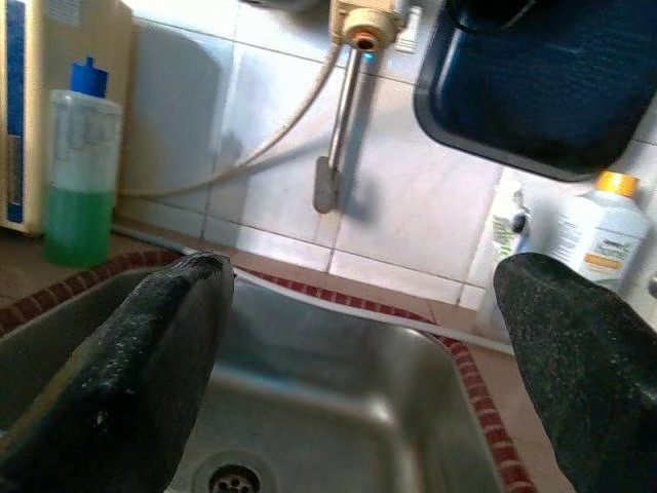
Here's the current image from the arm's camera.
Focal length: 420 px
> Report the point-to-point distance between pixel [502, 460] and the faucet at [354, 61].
438mm.
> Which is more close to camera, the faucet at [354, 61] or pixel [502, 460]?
Pixel [502, 460].
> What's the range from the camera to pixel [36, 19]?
367mm.
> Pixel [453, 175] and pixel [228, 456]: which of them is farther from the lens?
Pixel [453, 175].
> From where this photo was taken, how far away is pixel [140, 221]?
596mm.
